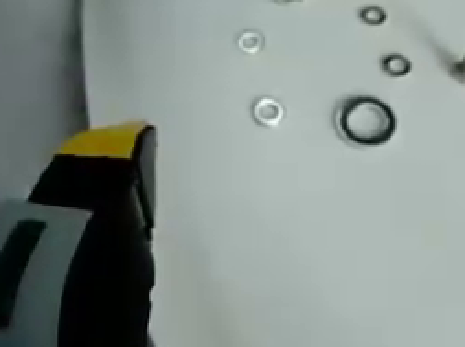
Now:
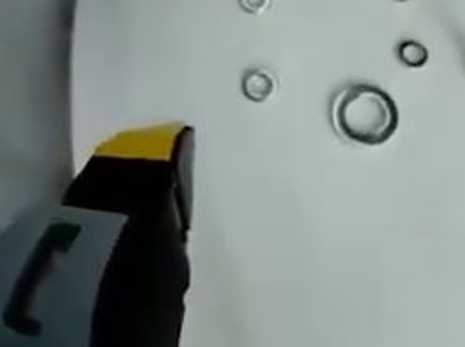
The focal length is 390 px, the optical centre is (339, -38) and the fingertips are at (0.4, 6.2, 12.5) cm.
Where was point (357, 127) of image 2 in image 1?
[361, 133]
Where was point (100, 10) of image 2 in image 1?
[109, 66]
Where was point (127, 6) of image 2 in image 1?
[134, 60]
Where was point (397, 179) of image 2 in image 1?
[403, 173]
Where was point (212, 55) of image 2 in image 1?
[220, 93]
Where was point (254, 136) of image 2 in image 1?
[269, 153]
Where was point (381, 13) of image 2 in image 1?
[362, 37]
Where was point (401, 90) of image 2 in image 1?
[393, 97]
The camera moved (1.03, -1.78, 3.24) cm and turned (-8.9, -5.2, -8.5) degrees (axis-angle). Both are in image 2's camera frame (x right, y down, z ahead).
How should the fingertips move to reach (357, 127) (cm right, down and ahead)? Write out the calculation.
Match in image 1: (361, 133)
Lens distortion: large, but it mostly cancels out here
Without the rotation = (361, 133) rotated by (8.9, 5.2, 8.5) degrees = (375, 70)
Parallax in y = 70 - 127 = -57 px
Pixels from centre = 70 - (-38) = 108 px
Depth = (focal length · move down - pixels from centre · move ahead) / parallax = (390 · (-1.78) - 108 · 3.24) / (-57) = (-694.2 - 349.92) / (-57) = -1044.12 / (-57) = 18.3 cm
Right of the camera ≈ 0.9 cm
Down from the camera ≈ 8.2 cm
Offset = (right, down, depth) - fingertips = (0.9, 8.2, 18.3) - (0.4, 6.2, 12.5) = (0.5, 2.0, 5.8) cm
Between the fingers? no
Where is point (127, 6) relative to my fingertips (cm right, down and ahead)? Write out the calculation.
Match in image 1: (134, 60)
Lens distortion: too large to triangulate
Depth by eye ≈ 22.1 cm
Right of the camera ≈ -13.4 cm
Down from the camera ≈ 2.8 cm
Offset = (right, down, depth) - fingertips = (-13.4, 2.8, 22.1) - (0.4, 6.2, 12.5) = (-13.8, -3.4, 9.6) cm
Between the fingers? no
